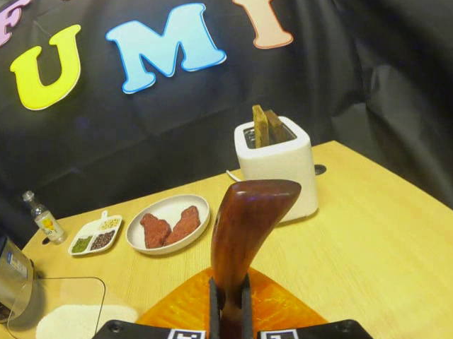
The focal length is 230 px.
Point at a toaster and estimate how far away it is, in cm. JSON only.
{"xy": [277, 161], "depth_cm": 32.5}
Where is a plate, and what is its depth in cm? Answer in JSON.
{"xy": [165, 207], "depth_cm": 55.9}
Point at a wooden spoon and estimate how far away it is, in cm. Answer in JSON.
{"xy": [245, 224], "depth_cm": 8.8}
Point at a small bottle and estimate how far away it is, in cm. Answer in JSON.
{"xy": [44, 217], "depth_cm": 49.1}
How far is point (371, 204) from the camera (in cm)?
35.5
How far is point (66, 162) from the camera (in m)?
0.71
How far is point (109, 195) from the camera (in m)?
0.80
